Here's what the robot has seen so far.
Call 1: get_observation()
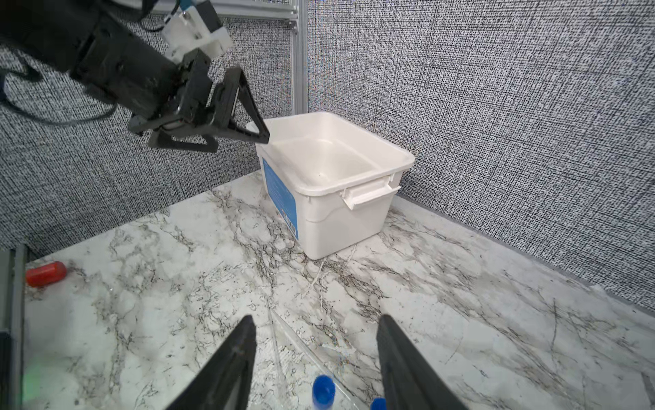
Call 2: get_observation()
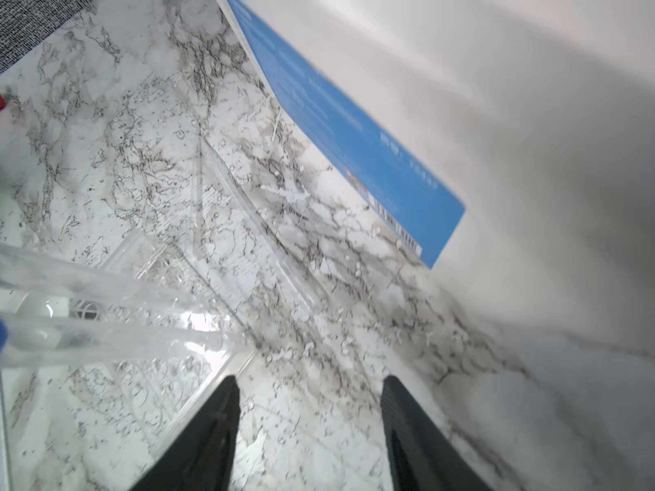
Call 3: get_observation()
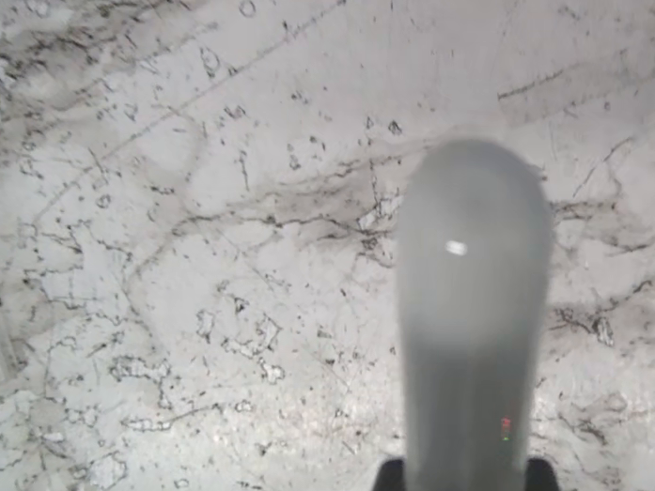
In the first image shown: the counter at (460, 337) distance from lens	338 mm
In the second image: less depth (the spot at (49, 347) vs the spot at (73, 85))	the spot at (49, 347)
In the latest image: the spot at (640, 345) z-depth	212 mm
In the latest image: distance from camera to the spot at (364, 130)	224 mm
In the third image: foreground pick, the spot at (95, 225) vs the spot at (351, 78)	the spot at (351, 78)
